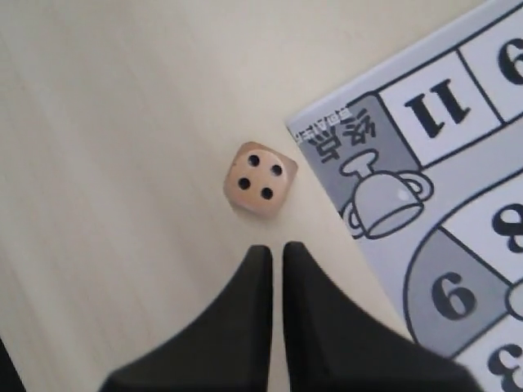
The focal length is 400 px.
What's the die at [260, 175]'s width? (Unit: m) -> 0.029 m
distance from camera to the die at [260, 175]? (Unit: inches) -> 7.3 in
